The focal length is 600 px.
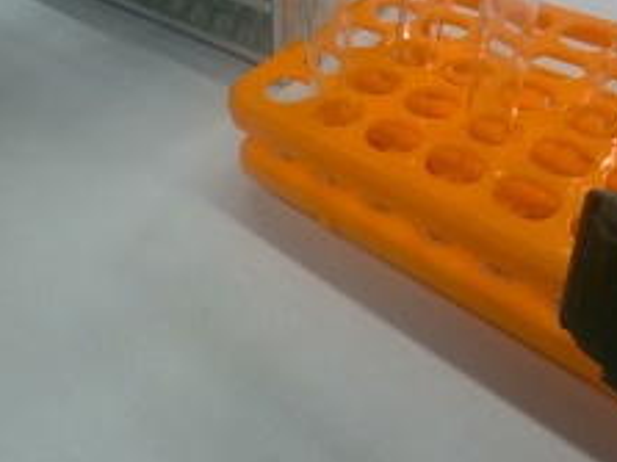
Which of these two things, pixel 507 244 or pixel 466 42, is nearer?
pixel 507 244

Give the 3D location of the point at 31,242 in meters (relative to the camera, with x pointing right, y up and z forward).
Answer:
(-0.113, -0.005, 0.232)

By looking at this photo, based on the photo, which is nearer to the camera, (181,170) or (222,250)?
(222,250)

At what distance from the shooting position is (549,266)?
0.170 m

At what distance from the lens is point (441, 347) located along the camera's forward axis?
20.5 centimetres

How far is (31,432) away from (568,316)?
0.159 meters

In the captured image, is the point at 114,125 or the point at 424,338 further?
the point at 114,125

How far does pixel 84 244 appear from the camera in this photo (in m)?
0.232

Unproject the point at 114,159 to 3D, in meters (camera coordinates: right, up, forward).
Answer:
(-0.089, 0.033, 0.267)

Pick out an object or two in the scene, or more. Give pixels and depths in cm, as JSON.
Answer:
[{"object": "orange rack", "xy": [524, 148], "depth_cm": 19.5}]

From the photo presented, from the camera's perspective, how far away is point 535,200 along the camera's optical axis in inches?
7.28

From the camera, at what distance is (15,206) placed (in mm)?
246

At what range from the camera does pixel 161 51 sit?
330 mm

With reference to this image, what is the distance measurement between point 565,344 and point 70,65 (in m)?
0.278

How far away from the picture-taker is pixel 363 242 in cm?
21.8

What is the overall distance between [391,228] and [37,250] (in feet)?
0.452

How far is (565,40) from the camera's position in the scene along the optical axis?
250mm

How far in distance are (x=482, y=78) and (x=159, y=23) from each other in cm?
22.6
